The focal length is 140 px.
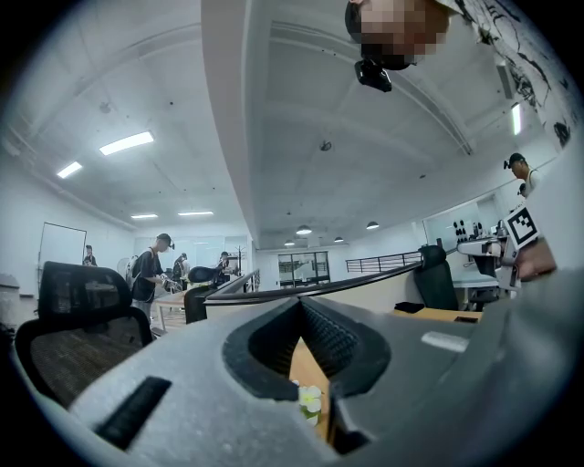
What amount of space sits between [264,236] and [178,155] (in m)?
4.637

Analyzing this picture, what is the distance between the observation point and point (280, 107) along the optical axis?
5.785 feet

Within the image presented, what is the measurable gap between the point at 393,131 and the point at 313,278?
6167 mm

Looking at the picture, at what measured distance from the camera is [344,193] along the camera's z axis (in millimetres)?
4654

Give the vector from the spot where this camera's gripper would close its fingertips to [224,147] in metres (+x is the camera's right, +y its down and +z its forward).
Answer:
(-0.605, -0.782, 0.888)

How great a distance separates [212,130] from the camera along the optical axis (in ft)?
6.890

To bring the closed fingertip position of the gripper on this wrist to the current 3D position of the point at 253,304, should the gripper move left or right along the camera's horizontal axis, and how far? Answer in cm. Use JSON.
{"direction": "left", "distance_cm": 19.2}

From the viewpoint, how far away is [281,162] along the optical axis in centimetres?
306.7

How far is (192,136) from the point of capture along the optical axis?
2.076 m

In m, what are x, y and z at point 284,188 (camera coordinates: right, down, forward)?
(-0.285, -1.341, 4.103)

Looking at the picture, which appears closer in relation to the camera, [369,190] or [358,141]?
[358,141]

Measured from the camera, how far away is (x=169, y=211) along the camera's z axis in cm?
442.1

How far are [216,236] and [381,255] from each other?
687.2 centimetres

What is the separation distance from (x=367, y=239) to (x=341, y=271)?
200.6 centimetres

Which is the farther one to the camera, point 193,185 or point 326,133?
point 193,185

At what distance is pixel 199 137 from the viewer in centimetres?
215.1

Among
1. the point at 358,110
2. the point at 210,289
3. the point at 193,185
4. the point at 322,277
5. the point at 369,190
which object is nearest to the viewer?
the point at 210,289

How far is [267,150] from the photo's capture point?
2.673m

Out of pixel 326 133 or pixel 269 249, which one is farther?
pixel 269 249

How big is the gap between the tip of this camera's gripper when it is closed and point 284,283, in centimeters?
647.5

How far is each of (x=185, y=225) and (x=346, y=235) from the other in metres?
7.170

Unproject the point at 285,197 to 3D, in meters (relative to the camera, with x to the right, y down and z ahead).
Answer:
(-0.285, -1.176, 4.594)

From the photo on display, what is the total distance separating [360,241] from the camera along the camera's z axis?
251.39 inches

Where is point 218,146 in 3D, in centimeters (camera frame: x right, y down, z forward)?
(-165.4, -189.1, 252.5)

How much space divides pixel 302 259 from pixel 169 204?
620.1 centimetres

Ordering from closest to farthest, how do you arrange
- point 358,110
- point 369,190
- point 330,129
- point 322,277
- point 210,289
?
point 210,289
point 358,110
point 330,129
point 369,190
point 322,277

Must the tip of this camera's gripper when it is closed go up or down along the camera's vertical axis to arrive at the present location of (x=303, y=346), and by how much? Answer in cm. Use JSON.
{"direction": "down", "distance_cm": 47.8}
